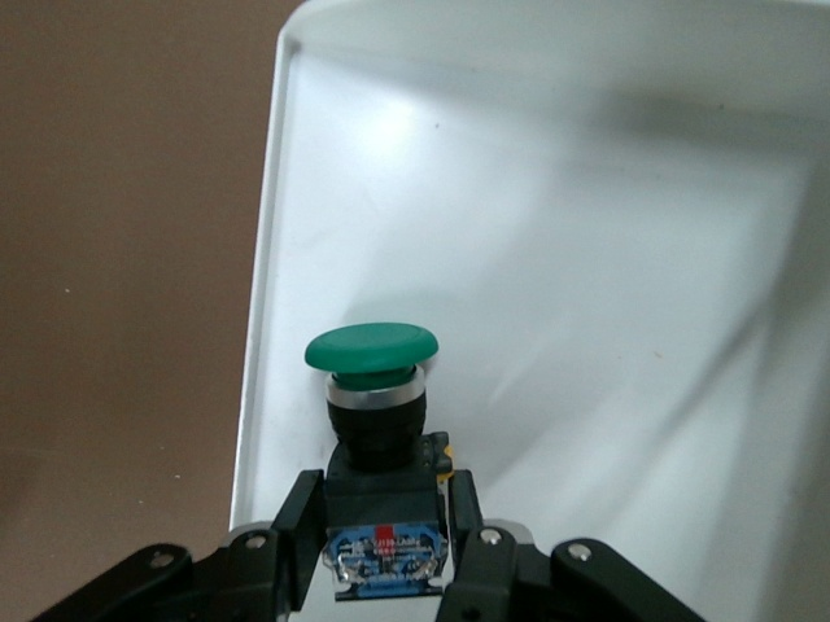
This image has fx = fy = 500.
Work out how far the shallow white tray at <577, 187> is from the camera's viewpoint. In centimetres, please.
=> 19.3 centimetres
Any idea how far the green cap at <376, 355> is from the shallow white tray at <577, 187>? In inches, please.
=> 4.2 inches
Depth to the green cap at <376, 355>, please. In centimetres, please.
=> 14.3 centimetres
